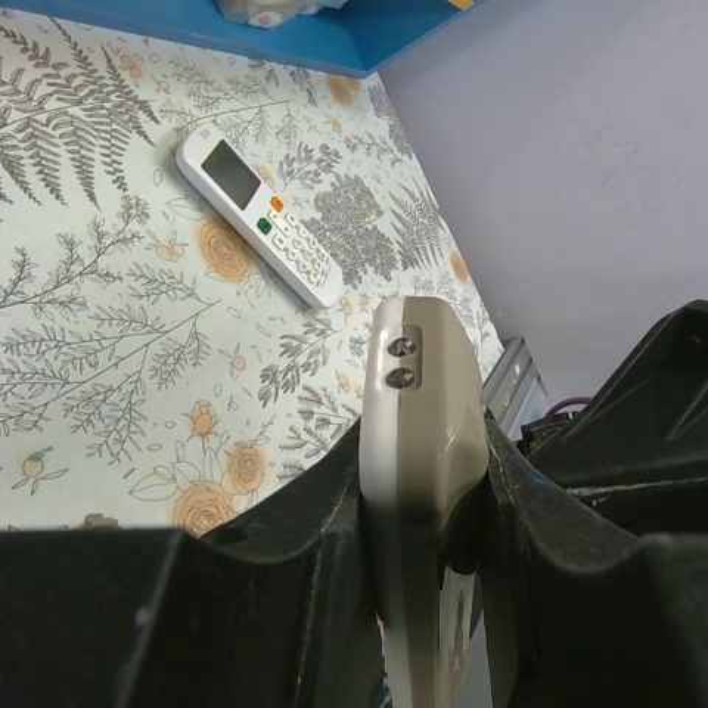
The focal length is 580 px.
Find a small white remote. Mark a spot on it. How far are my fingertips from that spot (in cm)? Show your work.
Where the fingertips would meet: pixel (431, 429), depth ≈ 14.9 cm
Small white remote: pixel (210, 162), depth ≈ 35.6 cm
Ahead = object depth - fingertip depth = 35.6 - 14.9 = 20.7 cm
Right of the fingertips ≈ -13.9 cm
Down from the fingertips ≈ -13.9 cm
Distance = √(ahead² + right² + down²) = √(20.7² + (-13.9)² + (-13.9)²) = 28.5 cm
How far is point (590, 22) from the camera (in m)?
0.615
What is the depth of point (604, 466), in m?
0.142
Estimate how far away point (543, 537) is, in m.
0.073
